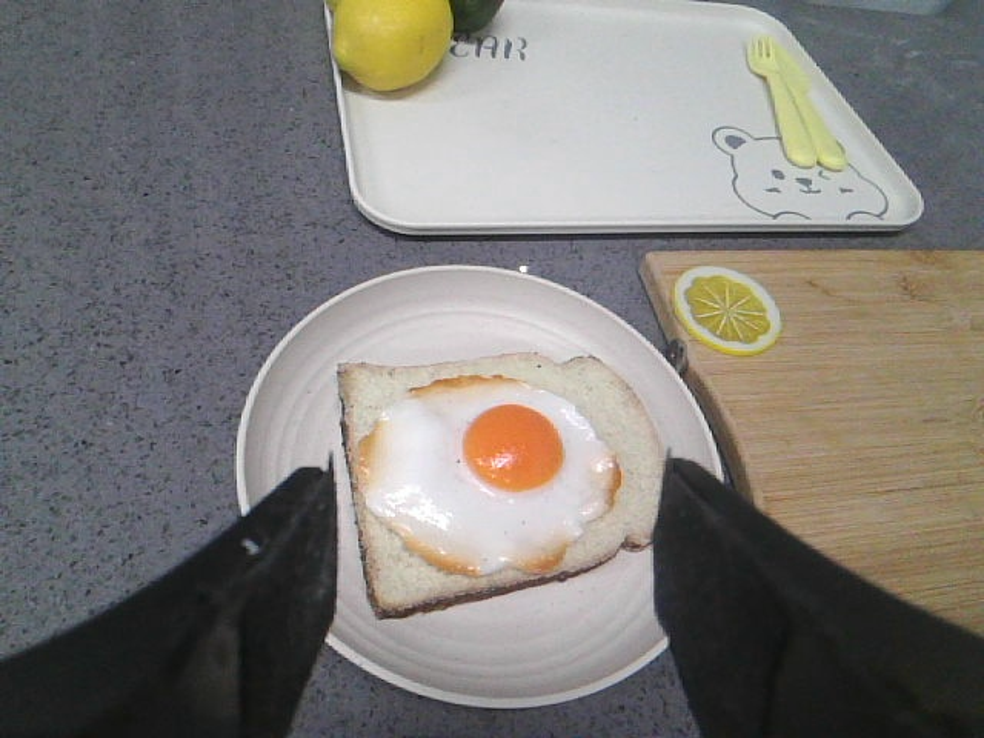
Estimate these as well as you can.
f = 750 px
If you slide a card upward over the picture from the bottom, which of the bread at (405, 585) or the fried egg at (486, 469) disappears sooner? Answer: The bread
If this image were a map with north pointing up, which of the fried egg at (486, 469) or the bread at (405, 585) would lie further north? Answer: The fried egg
